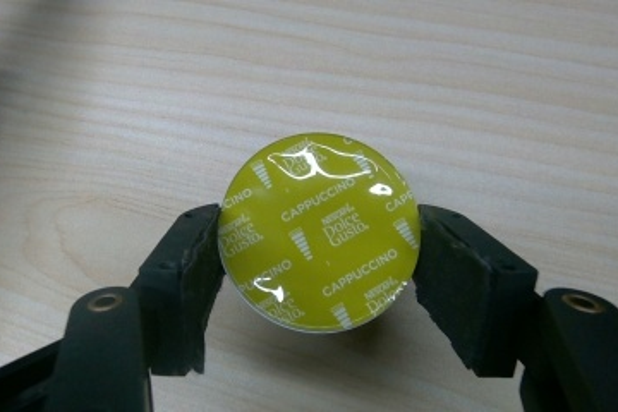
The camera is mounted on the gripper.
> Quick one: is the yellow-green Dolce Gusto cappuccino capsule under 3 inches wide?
Yes.
